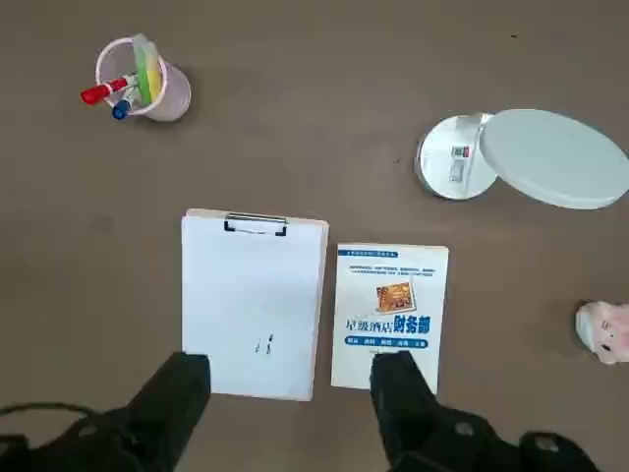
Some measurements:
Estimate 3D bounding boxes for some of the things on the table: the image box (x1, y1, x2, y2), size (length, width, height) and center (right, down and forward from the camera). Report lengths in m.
white book: [331, 244, 448, 393]; [0.238, 0.168, 0.017]; [0.117, 0.131, 0.604] m

